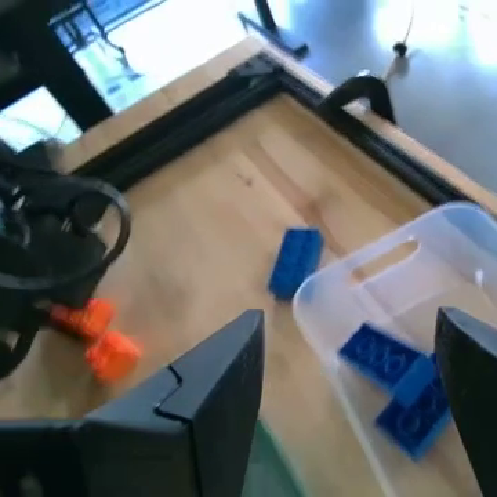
<question>Should the camera pan right to bring the blue brick near (412, 425) to the centre of the shot?</question>
<answer>yes</answer>
<question>Which way should I push the blue brick near (412, 425) to get it farther from the blue block near (298, 256): left or right, from the camera's view?</question>
<answer>right</answer>
